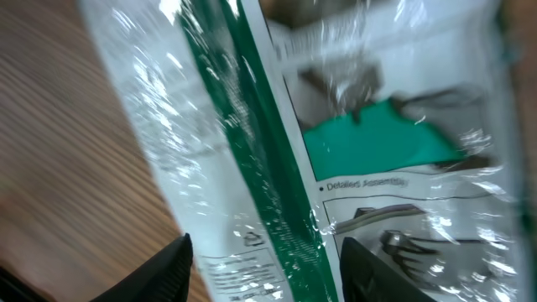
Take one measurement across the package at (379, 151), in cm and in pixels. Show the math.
Real size: about 15.0 cm
Endpoints: (144, 151), (518, 151)
Size in pixels = 518 - 144 = 374 px
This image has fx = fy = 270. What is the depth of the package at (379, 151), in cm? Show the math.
Depth = focal length * real size / size in pixels = 270 * 15.0 / 374 = 10.8 cm
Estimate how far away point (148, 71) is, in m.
0.118
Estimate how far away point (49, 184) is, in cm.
17.8
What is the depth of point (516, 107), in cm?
8.1
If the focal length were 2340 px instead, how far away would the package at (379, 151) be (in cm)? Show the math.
Depth = focal length * real size / size in pixels = 2340 * 15.0 / 374 = 93.9 cm
